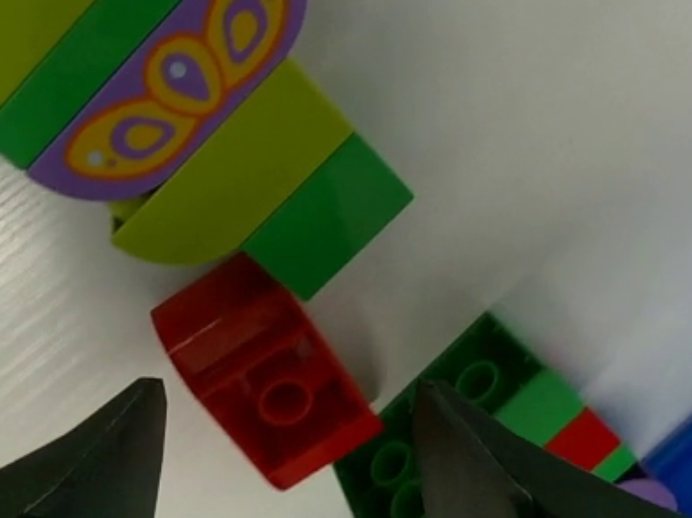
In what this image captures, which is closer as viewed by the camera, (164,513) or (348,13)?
(348,13)

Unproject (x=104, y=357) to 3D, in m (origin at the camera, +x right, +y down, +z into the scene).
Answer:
(-0.060, 0.024, 0.169)

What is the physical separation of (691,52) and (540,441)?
0.343 feet

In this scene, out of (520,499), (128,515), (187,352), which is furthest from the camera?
(187,352)

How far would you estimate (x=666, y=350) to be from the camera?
22.2 centimetres

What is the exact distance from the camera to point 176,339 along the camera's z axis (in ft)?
0.51

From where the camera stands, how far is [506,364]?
7.28 inches

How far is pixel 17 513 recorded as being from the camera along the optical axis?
0.08 metres

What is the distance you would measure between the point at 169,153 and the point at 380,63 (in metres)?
0.06

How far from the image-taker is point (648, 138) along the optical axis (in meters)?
0.19

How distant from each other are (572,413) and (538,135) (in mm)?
70

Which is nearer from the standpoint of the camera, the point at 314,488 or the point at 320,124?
the point at 320,124

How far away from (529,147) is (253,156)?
0.266 feet

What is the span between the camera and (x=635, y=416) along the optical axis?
0.23 meters

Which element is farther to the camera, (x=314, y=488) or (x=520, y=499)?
(x=314, y=488)

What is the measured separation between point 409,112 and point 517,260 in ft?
0.17

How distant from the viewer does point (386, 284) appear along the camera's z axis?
0.18m

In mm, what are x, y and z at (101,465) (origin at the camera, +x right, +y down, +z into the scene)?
(-35, 29, 97)

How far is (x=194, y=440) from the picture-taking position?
0.18 m

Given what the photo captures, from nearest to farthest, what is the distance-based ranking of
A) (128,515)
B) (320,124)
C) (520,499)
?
(520,499)
(128,515)
(320,124)

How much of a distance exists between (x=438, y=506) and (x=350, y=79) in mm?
94

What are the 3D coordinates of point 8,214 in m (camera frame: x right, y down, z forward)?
(-0.074, -0.010, 0.151)

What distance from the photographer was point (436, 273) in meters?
0.19
